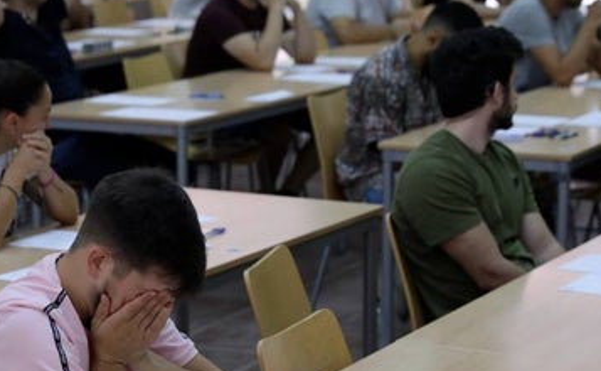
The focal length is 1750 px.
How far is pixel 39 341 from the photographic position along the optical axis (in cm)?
268

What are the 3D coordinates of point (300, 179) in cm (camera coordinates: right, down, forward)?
(0, -3, 774)

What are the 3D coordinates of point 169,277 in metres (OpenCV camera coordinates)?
(-0.20, 0.14, 2.64)

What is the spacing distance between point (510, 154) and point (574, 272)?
53cm

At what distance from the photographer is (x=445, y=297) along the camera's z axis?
450 centimetres

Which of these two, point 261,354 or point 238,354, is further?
point 238,354

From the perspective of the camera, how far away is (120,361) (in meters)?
2.76

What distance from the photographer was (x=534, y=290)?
13.4ft

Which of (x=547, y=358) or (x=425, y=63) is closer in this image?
(x=547, y=358)

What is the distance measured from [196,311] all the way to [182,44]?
2294 mm

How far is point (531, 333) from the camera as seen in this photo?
3711 mm

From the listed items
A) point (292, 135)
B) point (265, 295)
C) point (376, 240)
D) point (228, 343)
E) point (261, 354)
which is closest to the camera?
point (261, 354)

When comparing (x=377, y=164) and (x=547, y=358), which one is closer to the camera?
(x=547, y=358)

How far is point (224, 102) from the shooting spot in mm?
6998

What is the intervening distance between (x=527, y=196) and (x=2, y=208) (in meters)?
1.42

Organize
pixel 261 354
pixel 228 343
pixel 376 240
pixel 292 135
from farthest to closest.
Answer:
pixel 292 135, pixel 228 343, pixel 376 240, pixel 261 354

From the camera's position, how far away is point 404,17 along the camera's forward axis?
9731 mm

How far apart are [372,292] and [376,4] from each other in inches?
180

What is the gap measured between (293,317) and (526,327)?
0.55 meters

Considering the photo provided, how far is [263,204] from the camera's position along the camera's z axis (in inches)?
203

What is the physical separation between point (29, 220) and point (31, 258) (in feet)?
9.63

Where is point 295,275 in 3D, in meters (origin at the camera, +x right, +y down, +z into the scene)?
(-0.01, 0.21, 4.00)

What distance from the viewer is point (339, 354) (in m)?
3.49
